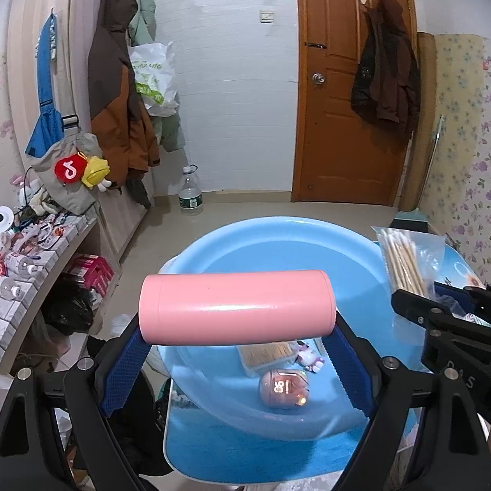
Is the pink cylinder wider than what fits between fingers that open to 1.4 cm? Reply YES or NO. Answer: YES
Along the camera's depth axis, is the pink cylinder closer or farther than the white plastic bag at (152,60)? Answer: closer
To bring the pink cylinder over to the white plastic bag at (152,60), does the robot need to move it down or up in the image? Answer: up
